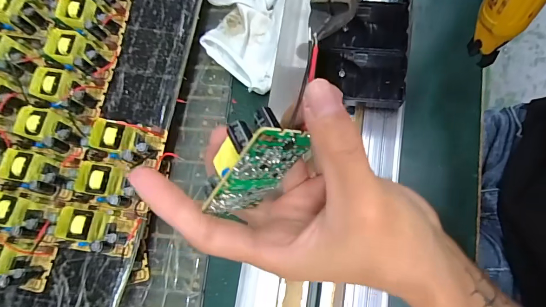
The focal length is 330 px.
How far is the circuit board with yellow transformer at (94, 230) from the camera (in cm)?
26.6
